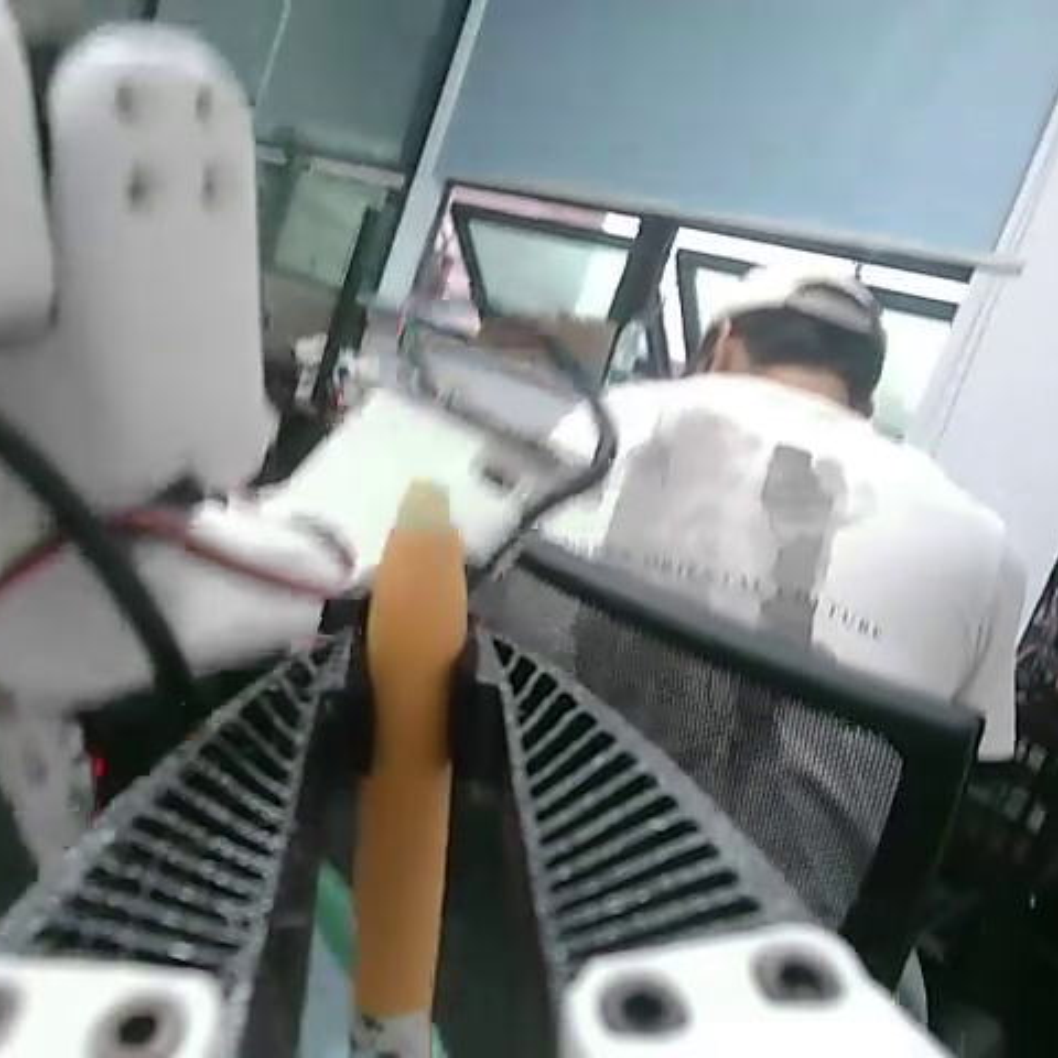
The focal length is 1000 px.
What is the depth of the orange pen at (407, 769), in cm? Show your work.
Actual size ≈ 1.1 cm
Opposite edges: (369, 768), (453, 772)
Size in pixels = √((453 - 369)² + (772 - 768)²) = 84 px
Distance = focal length · actual size / size in pixels = 1000 · 1.1 / 84 = 13.1 cm
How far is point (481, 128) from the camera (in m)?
2.421
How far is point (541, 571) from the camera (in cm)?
71.9
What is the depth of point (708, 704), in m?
0.636
